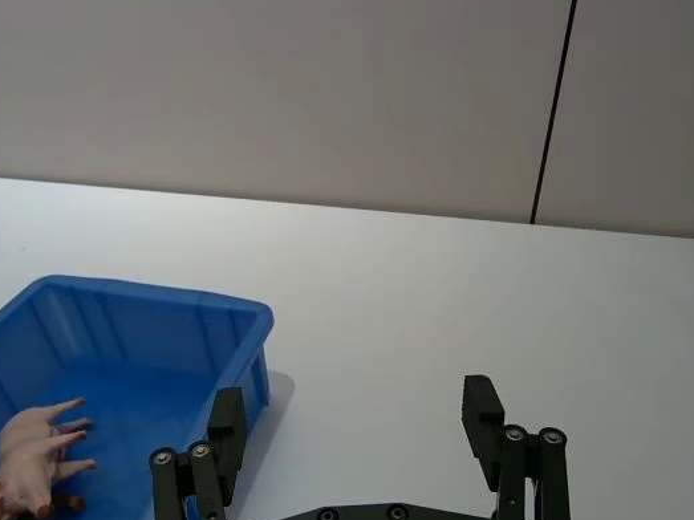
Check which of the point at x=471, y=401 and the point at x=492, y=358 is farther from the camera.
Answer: The point at x=492, y=358.
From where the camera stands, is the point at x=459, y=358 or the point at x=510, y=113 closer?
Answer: The point at x=459, y=358 is the nearer one.
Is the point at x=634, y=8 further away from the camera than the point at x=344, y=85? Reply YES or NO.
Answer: NO
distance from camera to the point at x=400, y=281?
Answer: About 46.0 centimeters.
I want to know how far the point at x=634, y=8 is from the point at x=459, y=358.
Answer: 30.6 centimeters
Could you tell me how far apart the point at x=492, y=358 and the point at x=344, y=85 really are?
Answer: 28.7 centimeters or so.
